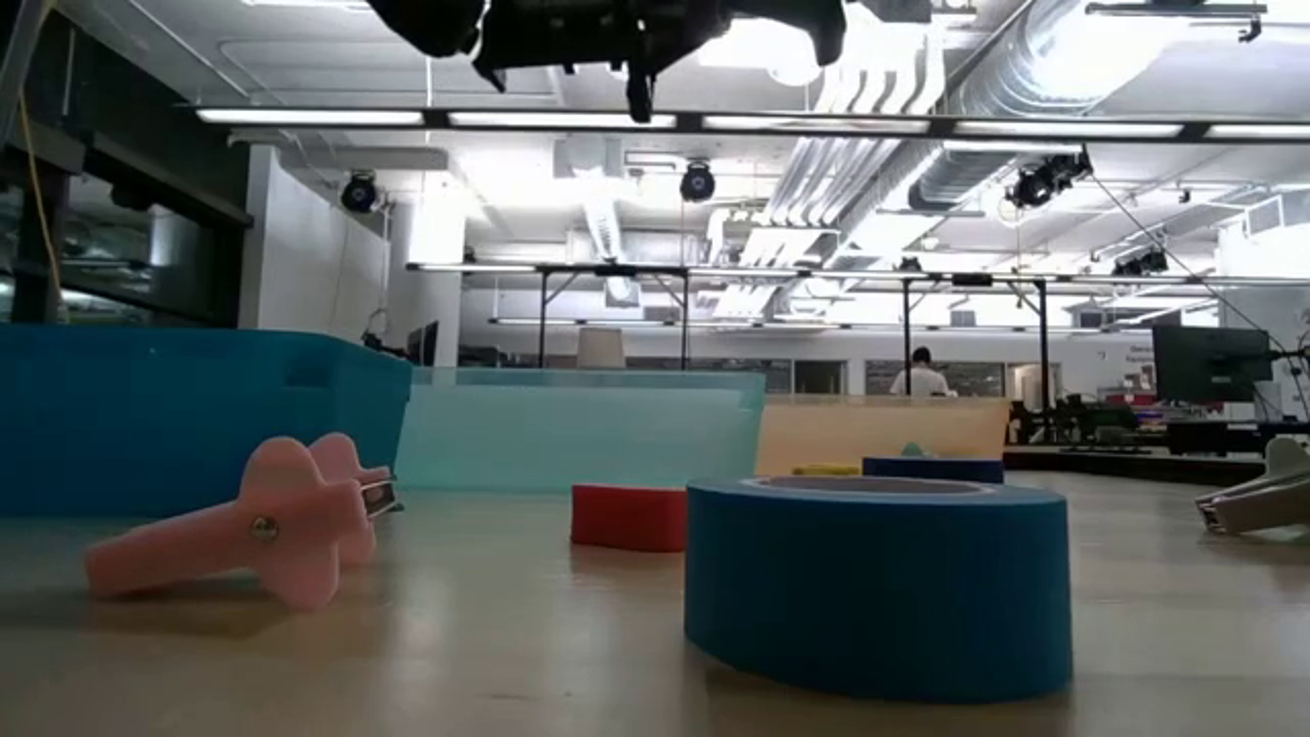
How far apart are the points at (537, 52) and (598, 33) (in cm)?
5.8
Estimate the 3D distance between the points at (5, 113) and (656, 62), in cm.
45.1
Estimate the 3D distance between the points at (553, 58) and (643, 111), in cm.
9.5
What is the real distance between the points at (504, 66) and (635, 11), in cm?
12.8
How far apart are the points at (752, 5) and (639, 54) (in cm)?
10.5
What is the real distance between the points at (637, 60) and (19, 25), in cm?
41.9
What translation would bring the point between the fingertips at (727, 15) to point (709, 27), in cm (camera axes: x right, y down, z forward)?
-1.5, 0.9, 0.3
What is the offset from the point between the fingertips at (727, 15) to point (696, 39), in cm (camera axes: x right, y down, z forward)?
-2.6, 1.9, 0.4
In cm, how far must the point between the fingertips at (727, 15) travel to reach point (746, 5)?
3.5
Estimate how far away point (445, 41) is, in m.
0.56
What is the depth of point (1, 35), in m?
0.40
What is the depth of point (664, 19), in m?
0.55
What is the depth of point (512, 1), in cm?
57.0
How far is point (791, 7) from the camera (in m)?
0.53
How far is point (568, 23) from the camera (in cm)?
56.1
